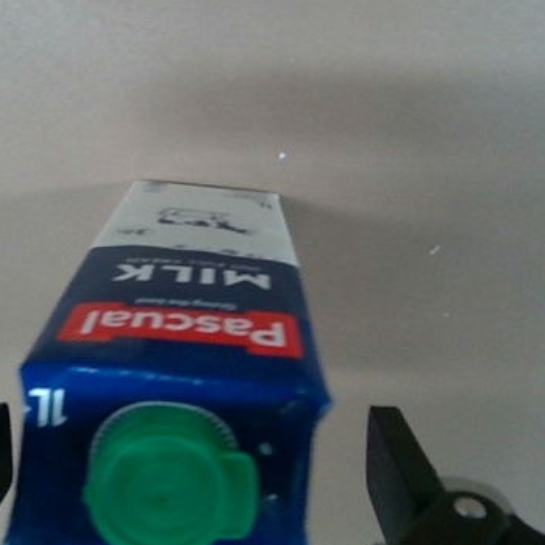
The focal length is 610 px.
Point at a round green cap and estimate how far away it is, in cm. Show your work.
Position in the image: (170, 488)
Endpoints: (86, 482), (256, 482)
Span in pixels = 256 - 86 = 170 px
Physical span ≈ 3.5 cm
Depth = focal length × physical span / span in pixels = 610 × 3.5 / 170 = 12.6 cm
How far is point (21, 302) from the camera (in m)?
0.33
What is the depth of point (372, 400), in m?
0.35
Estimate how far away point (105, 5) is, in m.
0.29
